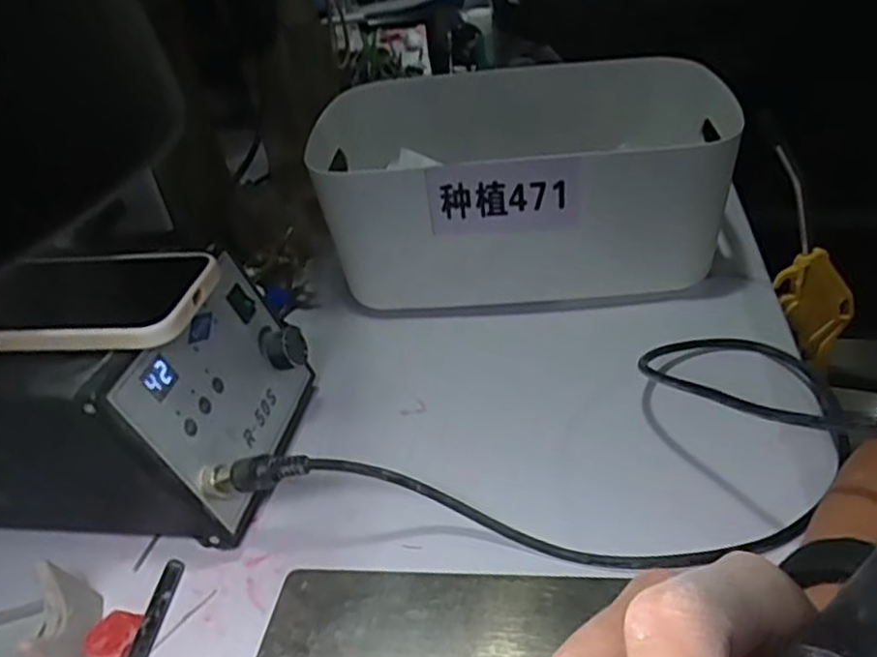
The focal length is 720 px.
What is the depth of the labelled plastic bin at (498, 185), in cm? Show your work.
Edges: (304, 163), (743, 130)
Actual size ≈ 34.9 cm
Apparent size = sqrt((743 - 304)^2 + (163 - 130)^2) = 440 px
Depth = focal length * actual size / apparent size = 720 * 34.9 / 440 = 57.1 cm
